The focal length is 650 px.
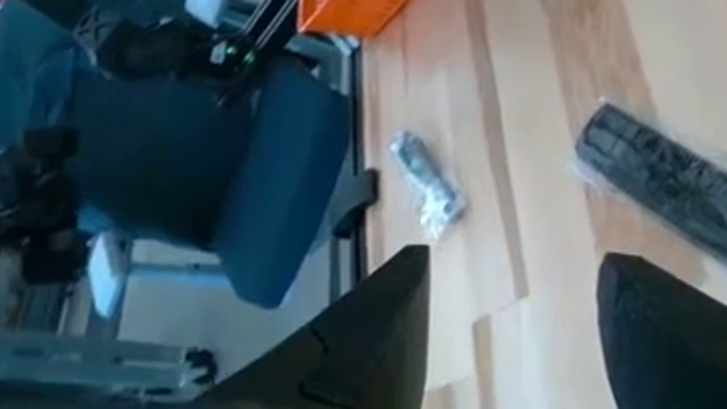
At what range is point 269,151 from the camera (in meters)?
1.539

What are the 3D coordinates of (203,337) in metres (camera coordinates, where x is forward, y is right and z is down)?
(3.229, -0.730, 0.617)

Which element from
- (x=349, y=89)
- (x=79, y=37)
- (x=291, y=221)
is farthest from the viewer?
(x=291, y=221)

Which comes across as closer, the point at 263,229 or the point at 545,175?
the point at 545,175

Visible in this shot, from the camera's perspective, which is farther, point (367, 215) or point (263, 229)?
point (263, 229)

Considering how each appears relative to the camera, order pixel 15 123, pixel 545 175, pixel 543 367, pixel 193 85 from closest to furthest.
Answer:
1. pixel 543 367
2. pixel 545 175
3. pixel 193 85
4. pixel 15 123

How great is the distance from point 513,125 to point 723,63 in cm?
12.3

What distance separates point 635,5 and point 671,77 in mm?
48

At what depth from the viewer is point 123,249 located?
156.1cm

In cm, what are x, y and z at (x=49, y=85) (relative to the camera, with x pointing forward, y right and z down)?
(149.5, -67.0, -26.1)

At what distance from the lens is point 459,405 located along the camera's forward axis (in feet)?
1.088

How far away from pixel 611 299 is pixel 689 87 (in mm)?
197

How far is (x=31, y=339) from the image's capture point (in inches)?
109.36

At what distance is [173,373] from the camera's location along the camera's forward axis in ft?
10.093

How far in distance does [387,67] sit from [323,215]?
932 mm

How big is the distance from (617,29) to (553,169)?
74 mm

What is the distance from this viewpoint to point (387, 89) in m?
0.479

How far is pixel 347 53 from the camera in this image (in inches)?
21.75

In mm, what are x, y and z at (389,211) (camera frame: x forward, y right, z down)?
(434, 19, 4)

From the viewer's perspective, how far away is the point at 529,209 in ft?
1.044

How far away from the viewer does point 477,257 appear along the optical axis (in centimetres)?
34.5

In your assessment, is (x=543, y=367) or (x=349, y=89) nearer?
(x=543, y=367)

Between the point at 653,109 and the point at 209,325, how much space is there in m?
3.111
